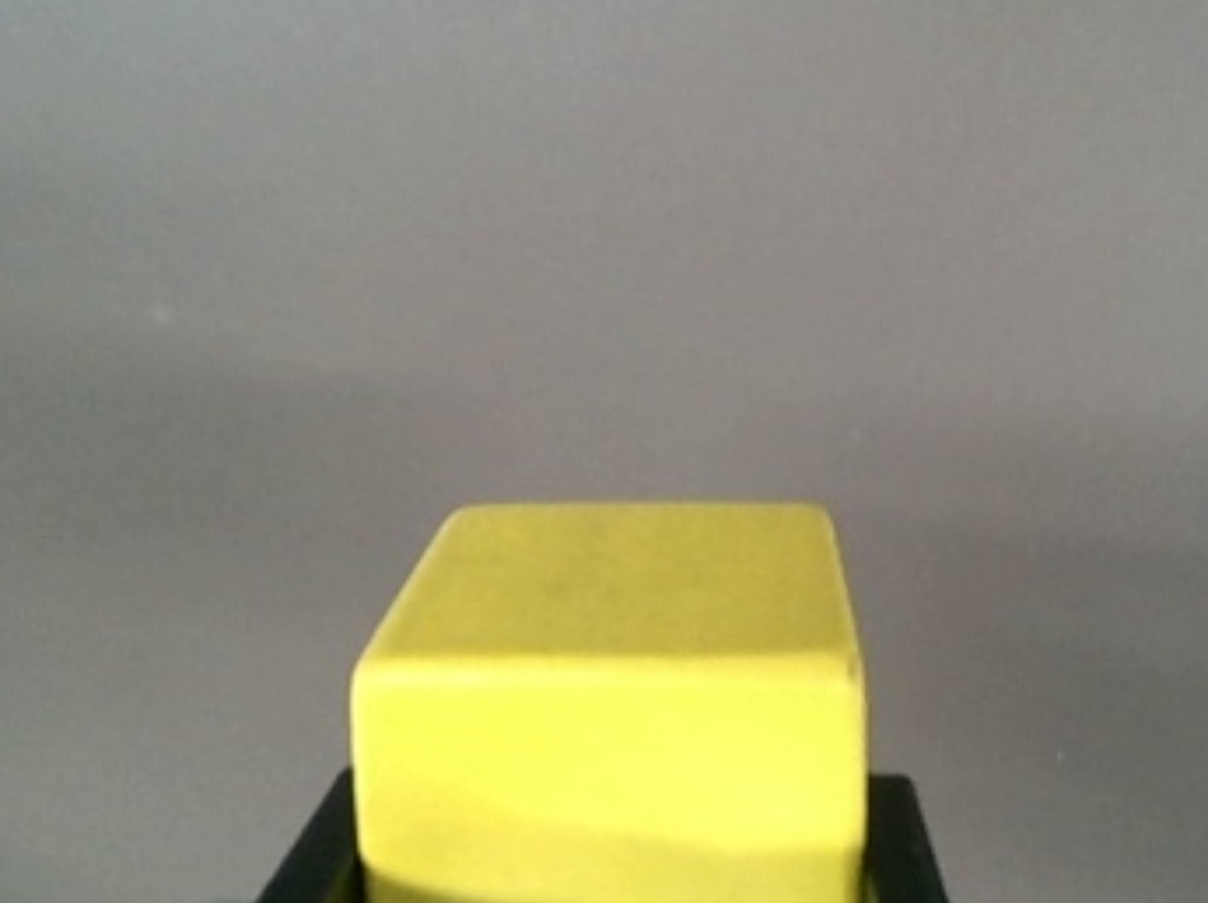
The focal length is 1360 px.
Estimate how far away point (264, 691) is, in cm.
35.1
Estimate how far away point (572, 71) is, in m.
0.32
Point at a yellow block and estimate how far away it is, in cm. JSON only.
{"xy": [611, 726], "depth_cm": 12.8}
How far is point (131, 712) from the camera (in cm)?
35.6
